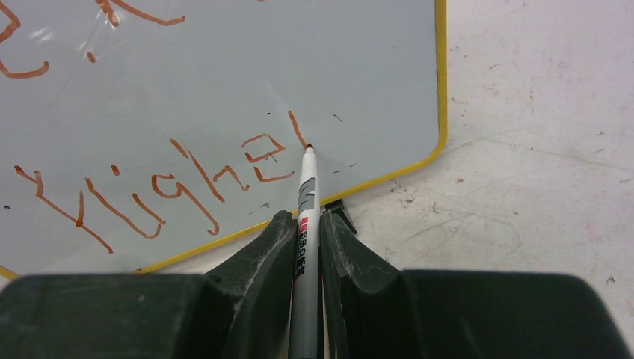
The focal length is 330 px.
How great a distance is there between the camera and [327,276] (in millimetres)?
95

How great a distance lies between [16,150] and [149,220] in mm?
74

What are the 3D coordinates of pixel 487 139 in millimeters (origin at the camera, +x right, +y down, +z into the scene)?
(134, -31, 251)

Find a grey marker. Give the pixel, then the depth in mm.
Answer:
(305, 224), 131 mm

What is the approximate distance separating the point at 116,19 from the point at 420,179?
0.685 feet

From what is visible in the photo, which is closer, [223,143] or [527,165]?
[223,143]

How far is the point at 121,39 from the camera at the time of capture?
13.7 cm

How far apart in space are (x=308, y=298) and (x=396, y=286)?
0.072 metres

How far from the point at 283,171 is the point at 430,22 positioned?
0.114 m

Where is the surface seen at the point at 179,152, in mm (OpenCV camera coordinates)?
(-74, -15, 178)

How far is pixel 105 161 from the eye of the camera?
172mm

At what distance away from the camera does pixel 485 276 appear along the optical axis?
0.106 ft

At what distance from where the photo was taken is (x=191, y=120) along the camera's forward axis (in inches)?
6.58

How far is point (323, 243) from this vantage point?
0.113 metres

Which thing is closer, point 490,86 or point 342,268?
point 342,268

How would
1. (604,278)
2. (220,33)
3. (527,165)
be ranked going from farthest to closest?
(527,165) > (604,278) > (220,33)

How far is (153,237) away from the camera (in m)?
0.213

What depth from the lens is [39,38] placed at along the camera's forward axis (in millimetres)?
131
